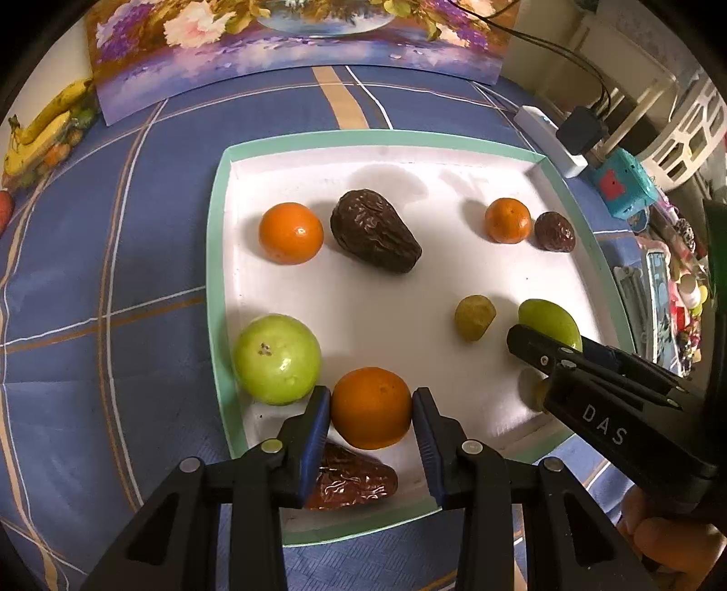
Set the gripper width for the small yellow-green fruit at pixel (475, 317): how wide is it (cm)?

2.1 centimeters

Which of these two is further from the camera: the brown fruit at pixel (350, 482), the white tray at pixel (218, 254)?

the white tray

